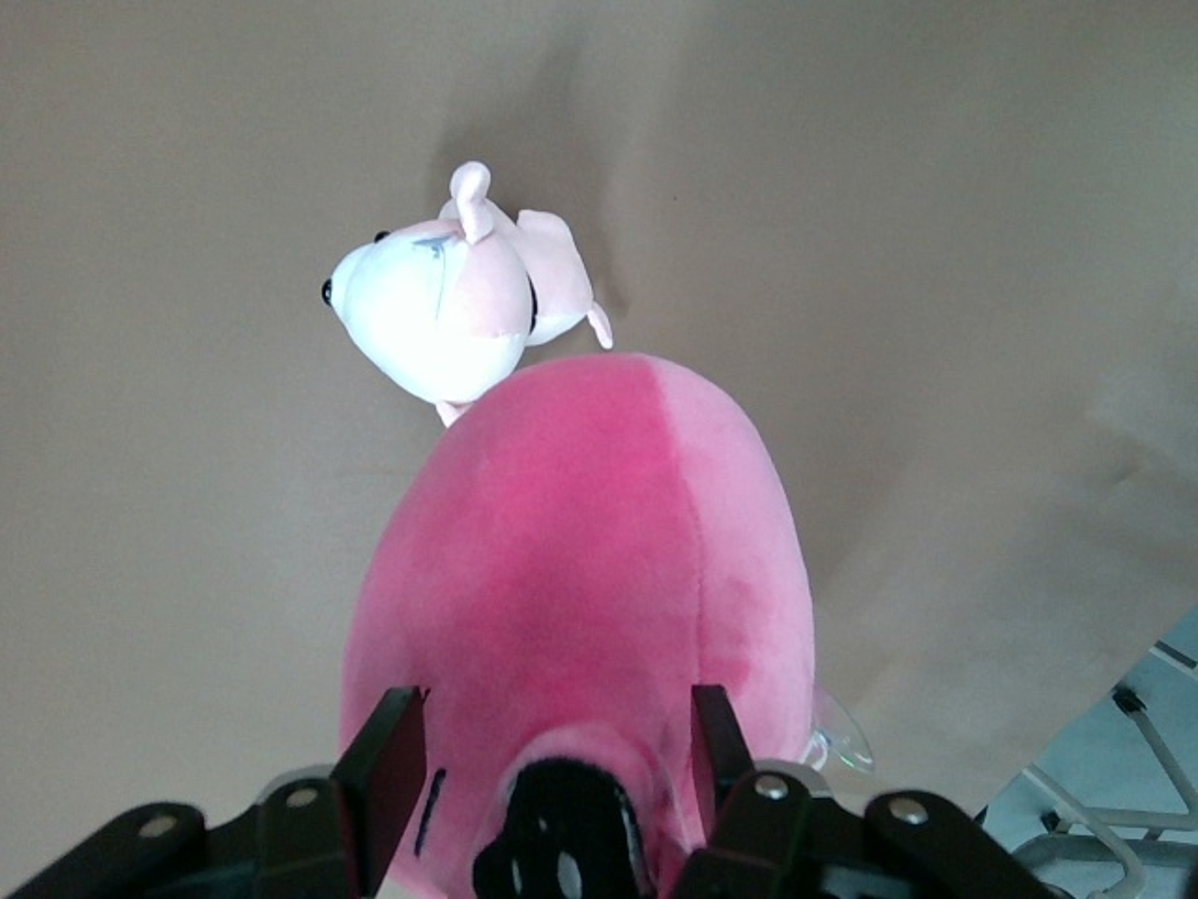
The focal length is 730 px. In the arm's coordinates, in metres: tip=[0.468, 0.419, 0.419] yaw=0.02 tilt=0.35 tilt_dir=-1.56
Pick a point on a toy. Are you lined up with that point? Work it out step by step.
Toy: at (583, 544)
Spot straight below the gripper: (583, 296)
Error right in the picture ≈ 0.007 m
Error up in the picture ≈ 0.030 m (measured in the arm's xy plane; from this camera angle, the point appears below the landing spot)
Picture right, in the arm's axes = (cos(yaw), sin(yaw)) = (cos(0.02), sin(0.02)) = (1.000, 0.020)
Picture up, in the arm's axes = (-sin(yaw), cos(yaw)) = (-0.020, 1.000)
Move = error right × picture right + error up × picture up = 0.007 × (1.000, 0.020) + 0.030 × (-0.020, 1.000) = (0.006, 0.030) m
New position = tip + move = (0.468, 0.419) + (0.006, 0.030) = (0.474, 0.449) m
Length of the move = √(0.006² + 0.030²) = 0.031 m
Lined up (within 0.02 m)? 0.031 ≥ 0.02, so no
